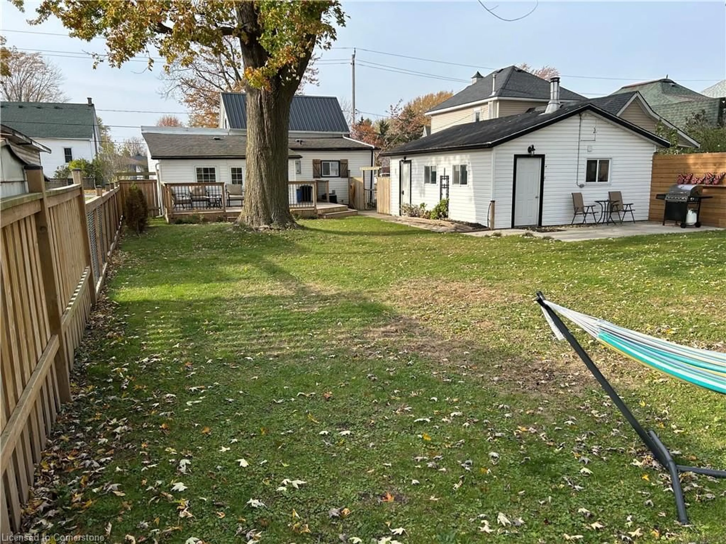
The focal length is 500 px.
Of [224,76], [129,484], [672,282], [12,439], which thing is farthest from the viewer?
[224,76]

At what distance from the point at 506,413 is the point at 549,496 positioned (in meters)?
0.97

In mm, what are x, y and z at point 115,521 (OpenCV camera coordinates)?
(-1233, 1239, 2500)

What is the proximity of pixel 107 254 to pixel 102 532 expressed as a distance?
8.09 m

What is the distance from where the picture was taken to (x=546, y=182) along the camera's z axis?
50.8 feet

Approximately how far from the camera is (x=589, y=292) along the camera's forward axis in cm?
700

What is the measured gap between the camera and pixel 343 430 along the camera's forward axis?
3.47m

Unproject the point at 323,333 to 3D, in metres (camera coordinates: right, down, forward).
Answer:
(-0.44, 0.67, 5.50)

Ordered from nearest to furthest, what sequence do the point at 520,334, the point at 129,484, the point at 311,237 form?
the point at 129,484
the point at 520,334
the point at 311,237

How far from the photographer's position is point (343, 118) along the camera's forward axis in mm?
30547

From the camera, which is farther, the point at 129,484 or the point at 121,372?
the point at 121,372

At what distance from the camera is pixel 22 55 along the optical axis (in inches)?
1500

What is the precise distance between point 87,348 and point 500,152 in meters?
12.6

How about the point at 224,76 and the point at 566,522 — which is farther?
the point at 224,76

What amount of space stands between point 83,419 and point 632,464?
11.9ft

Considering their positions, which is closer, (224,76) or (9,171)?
(9,171)

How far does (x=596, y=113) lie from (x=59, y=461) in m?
16.4

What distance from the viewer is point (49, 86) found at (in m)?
43.8

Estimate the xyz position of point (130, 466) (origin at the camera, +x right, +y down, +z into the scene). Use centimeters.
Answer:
(-138, 116, 298)

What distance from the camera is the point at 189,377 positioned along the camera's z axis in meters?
4.33

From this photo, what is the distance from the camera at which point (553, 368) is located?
14.8 ft

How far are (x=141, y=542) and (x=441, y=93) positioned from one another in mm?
55285

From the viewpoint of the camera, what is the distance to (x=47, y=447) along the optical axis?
3.11 metres
